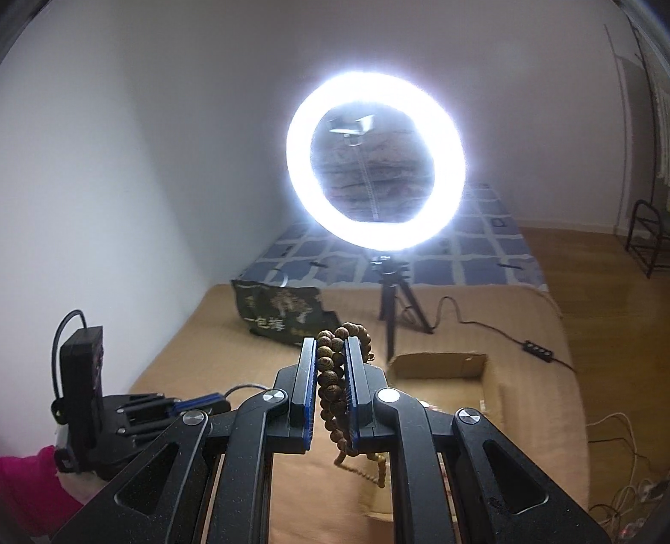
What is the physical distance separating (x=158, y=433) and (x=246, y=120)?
110.5 cm

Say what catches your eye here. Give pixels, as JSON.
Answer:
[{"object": "wooden floor", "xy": [601, 267]}]

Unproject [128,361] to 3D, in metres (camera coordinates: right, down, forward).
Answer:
(-0.551, 0.235, 0.511)

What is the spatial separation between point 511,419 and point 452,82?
1543 millimetres

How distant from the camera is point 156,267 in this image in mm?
620

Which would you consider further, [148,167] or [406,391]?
[148,167]

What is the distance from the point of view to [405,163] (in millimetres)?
310

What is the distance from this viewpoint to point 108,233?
47.0 cm

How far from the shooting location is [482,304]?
531 mm

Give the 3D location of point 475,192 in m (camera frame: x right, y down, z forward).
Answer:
(0.725, -0.410, 1.177)

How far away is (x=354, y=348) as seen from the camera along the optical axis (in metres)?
0.112

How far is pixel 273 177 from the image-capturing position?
3.669ft

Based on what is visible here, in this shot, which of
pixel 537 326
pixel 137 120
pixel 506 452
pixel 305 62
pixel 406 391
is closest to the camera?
pixel 506 452

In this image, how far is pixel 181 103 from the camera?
613mm

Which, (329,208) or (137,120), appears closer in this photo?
(329,208)

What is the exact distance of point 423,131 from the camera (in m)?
0.269

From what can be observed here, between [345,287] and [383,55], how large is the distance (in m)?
1.307

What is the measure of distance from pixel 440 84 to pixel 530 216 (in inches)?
38.96
